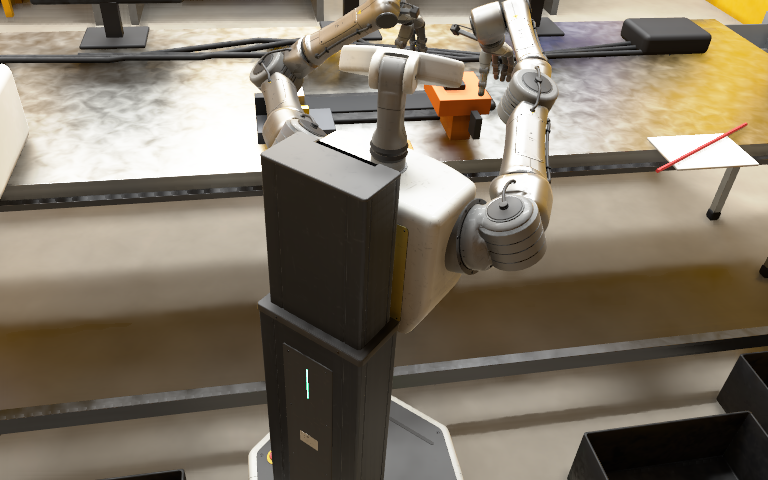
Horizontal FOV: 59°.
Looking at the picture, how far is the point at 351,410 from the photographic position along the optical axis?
1.213m

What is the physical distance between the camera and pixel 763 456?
1905 millimetres

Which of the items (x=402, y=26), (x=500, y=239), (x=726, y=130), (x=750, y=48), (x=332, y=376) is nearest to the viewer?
(x=500, y=239)

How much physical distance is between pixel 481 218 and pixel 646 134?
1.172 metres

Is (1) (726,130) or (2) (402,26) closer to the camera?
(2) (402,26)

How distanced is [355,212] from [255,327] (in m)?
1.544

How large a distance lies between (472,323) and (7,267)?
5.862 ft

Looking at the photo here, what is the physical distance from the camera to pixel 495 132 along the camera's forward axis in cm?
202.5

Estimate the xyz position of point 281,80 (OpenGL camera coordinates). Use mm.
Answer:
(-236, 367, -1554)

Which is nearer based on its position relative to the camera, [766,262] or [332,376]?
[332,376]

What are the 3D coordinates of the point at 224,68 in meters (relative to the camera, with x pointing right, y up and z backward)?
(-0.537, 0.578, -2.279)

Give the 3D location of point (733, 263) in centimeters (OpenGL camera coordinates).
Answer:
(147.1, -9.9, -284.7)

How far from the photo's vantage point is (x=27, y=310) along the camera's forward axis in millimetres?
2425

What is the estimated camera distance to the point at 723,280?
275.6 cm

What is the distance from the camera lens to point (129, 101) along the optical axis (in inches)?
81.15

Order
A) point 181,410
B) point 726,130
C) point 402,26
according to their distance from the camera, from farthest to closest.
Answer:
point 726,130, point 181,410, point 402,26

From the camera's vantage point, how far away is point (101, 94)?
2088 mm

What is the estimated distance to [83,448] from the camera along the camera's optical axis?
1.996m

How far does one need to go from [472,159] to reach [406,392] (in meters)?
0.815

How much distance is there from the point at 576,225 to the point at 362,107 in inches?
53.81

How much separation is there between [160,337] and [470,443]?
1.117 metres

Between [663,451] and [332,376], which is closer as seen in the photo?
[332,376]

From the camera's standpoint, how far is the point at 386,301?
115.2cm
